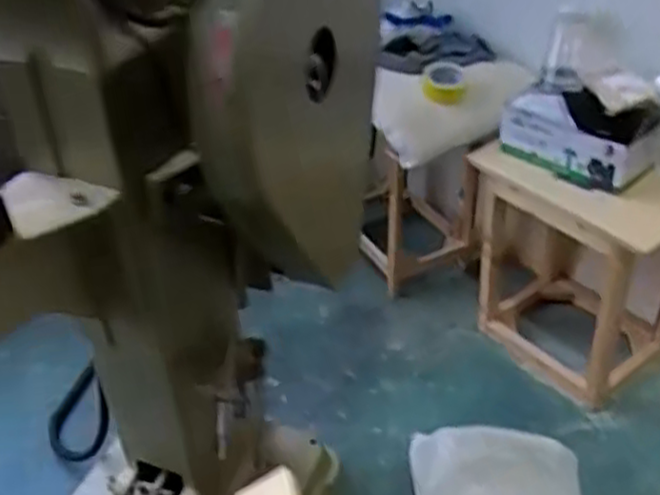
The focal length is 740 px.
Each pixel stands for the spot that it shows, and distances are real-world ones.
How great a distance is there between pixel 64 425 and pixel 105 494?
0.309 m

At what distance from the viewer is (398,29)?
5.844 feet

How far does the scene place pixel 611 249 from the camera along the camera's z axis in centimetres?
148.1

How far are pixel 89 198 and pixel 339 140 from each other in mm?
379

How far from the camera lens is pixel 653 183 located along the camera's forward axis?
1.494 metres

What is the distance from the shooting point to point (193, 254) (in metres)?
0.993

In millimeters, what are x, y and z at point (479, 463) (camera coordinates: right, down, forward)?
(267, 385, 1335)

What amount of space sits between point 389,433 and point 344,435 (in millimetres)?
99

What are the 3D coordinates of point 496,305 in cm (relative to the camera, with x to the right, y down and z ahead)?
(40.8, 14.1, 183.6)

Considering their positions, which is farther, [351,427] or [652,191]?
[351,427]

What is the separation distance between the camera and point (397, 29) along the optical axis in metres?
1.772

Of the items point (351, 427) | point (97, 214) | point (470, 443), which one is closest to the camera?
point (97, 214)

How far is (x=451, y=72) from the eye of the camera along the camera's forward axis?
5.630ft

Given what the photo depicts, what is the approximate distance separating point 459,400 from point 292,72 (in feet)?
3.483

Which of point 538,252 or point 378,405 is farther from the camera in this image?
point 538,252

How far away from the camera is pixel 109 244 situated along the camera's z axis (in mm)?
901

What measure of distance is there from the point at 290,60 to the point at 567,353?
130.2 cm

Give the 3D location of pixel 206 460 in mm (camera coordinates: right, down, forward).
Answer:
(-254, 436, 1515)

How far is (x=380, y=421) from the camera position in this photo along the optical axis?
165.5 centimetres

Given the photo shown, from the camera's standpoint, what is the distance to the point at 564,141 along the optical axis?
5.151 ft

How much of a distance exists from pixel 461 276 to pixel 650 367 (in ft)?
1.723

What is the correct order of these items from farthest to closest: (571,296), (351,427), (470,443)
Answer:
(571,296) > (351,427) > (470,443)
